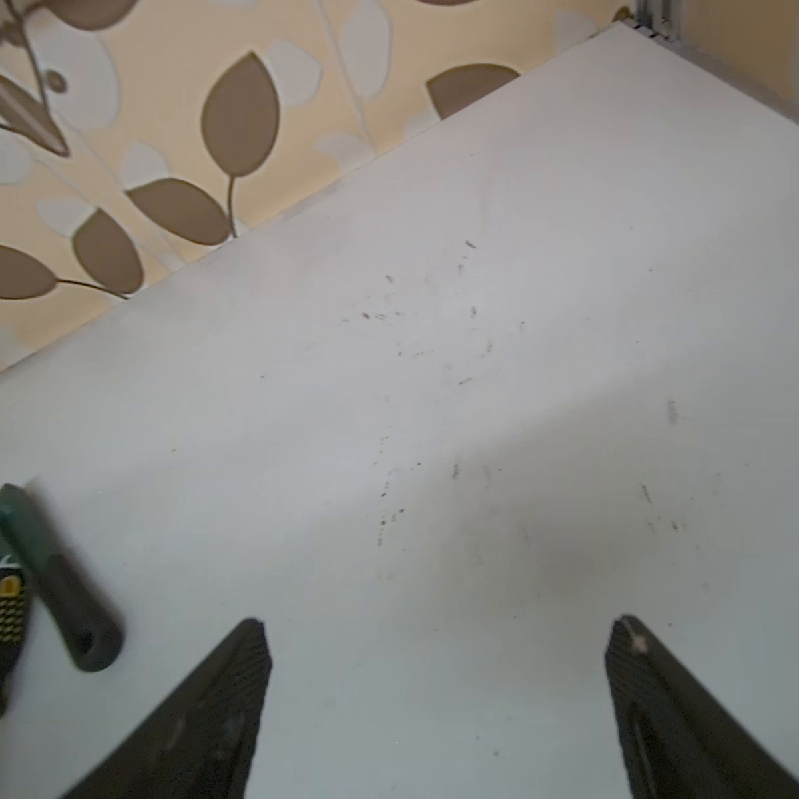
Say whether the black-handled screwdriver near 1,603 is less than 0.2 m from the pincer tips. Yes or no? No
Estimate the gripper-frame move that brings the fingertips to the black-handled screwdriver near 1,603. Left: 0.293 m, down: 0.172 m and forward: 0.151 m
